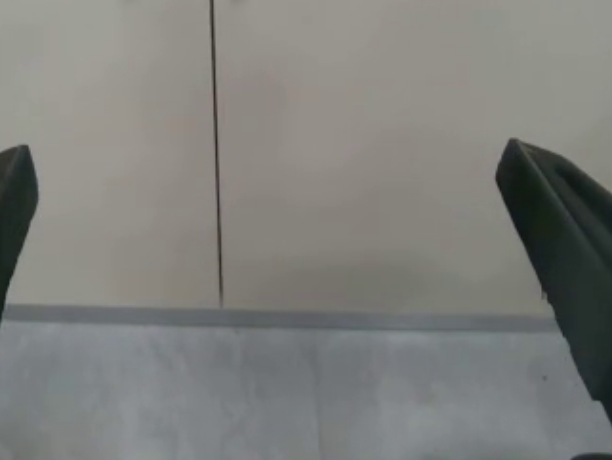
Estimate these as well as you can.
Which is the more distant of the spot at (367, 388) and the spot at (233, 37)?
spot at (367, 388)
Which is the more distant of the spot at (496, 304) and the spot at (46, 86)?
spot at (496, 304)
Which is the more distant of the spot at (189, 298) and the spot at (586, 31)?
spot at (189, 298)
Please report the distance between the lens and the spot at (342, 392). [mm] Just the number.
820
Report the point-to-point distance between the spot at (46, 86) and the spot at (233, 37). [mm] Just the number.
167
